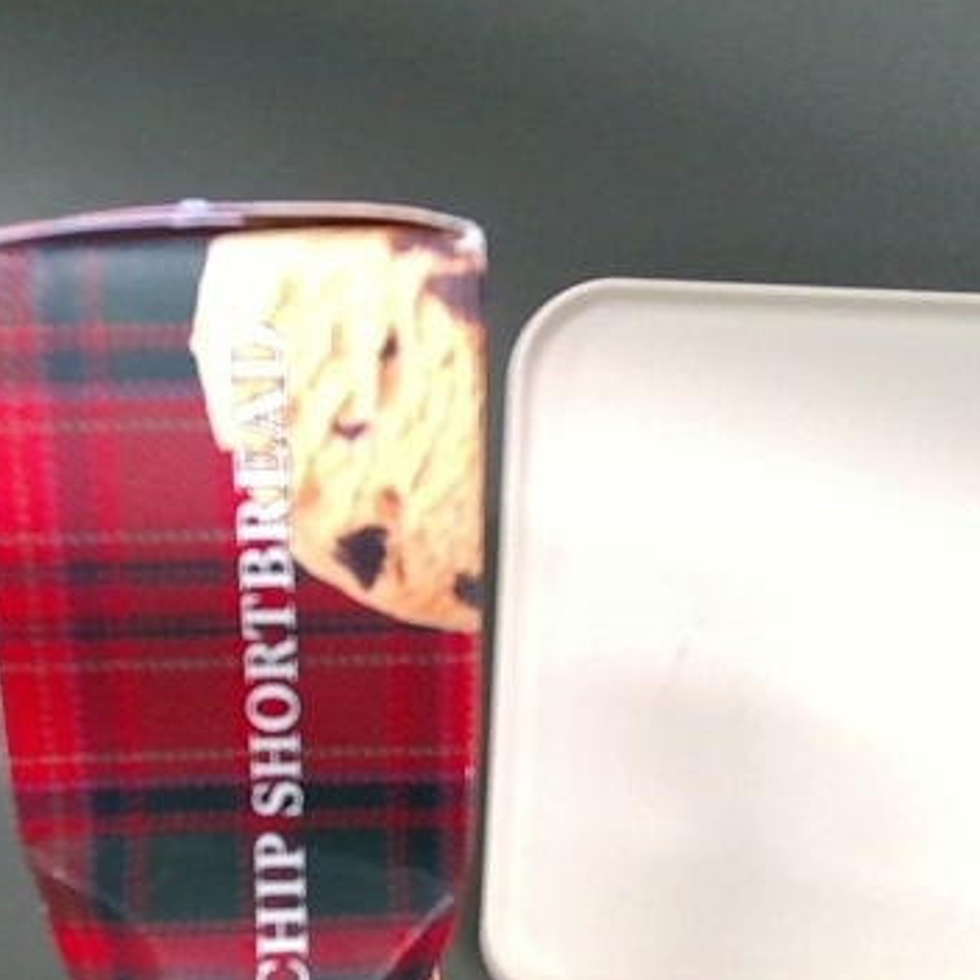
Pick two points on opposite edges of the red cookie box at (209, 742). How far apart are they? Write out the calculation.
Actual span ~ 3.5 cm
Edges: (2, 741), (478, 745)
Span in the image = sqrt((478 - 2)**2 + (745 - 741)**2) = 476 px
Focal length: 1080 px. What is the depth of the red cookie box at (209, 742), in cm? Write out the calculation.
Depth = focal length * actual span / span in the image = 1080 * 3.5 / 476 = 7.9 cm
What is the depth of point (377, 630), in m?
0.078
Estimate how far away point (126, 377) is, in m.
0.075
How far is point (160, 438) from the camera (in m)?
0.075
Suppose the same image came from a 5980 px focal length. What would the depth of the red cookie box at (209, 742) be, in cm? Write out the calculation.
Depth = focal length * actual span / span in the image = 5980 * 3.5 / 476 = 44.0 cm
